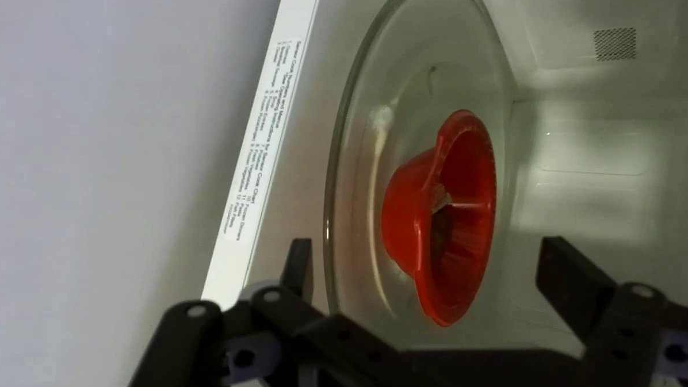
[request] How much distance separates the camera from the spot at pixel (520,244)? Tell me briefly.
[reply] Approximately 58.1 centimeters.
[request] I'm checking: the spot at pixel (365,288) further than 17 centimeters from the camera?
[reply] yep
[request] What is the true 3D distance from the spot at pixel (520,244) to the spot at pixel (258,204)? Tell me briefly.
[reply] Looks like 46.0 centimeters.
[request] Not the pixel distance, the real one: how far is the spot at pixel (31,36) from the spot at pixel (263,91)? Tell me briefly.
[reply] approx 11.0 centimeters
[request] Please compute the straight-line distance between the spot at pixel (71,175) and the spot at pixel (365,288). Tell me briefly.
[reply] roughly 18.6 centimeters
